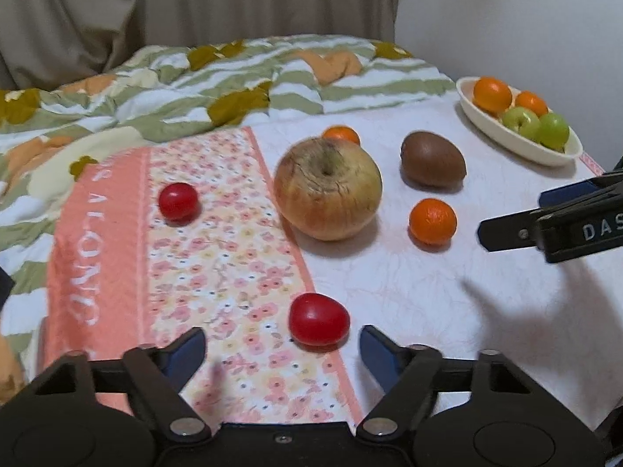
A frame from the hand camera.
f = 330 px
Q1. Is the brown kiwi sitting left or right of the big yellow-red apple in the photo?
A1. right

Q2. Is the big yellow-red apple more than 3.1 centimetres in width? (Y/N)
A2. Y

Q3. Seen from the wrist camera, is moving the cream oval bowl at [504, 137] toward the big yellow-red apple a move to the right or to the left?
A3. left

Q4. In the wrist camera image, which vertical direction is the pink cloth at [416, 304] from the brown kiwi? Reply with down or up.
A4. down

